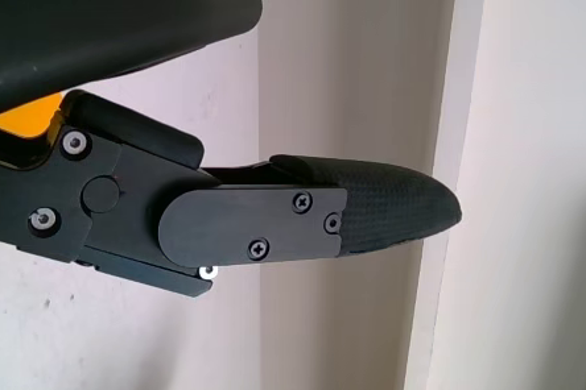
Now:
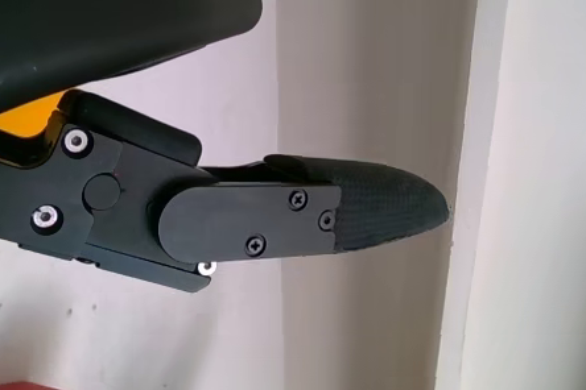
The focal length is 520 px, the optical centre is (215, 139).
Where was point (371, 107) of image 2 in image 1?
[350, 94]
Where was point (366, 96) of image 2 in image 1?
[345, 84]
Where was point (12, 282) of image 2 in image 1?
out of view
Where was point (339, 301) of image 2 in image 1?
[318, 283]
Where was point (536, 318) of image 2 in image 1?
[506, 299]
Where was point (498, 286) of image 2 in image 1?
[470, 269]
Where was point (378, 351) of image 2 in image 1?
[354, 331]
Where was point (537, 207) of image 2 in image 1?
[510, 193]
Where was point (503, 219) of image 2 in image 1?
[477, 205]
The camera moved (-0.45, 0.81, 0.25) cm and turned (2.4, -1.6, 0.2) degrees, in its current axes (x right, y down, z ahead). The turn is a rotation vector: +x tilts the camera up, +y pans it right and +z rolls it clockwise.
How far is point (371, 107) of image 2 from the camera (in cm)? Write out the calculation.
Match in image 1: (350, 94)
Lens distortion: small
With the camera's turn undone = (350, 94) rotated by (-2.4, 1.6, -0.2) degrees = (365, 115)
Parallax in y = 115 - 107 = 8 px, too small to triangulate
Estimated depth: about 51.9 cm
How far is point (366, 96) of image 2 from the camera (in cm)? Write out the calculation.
Match in image 1: (345, 84)
Lens distortion: small
With the camera's turn undone = (345, 84) rotated by (-2.4, 1.6, -0.2) degrees = (360, 105)
Parallax in y = 105 - 96 = 9 px, too small to triangulate
Estimated depth: about 51.8 cm
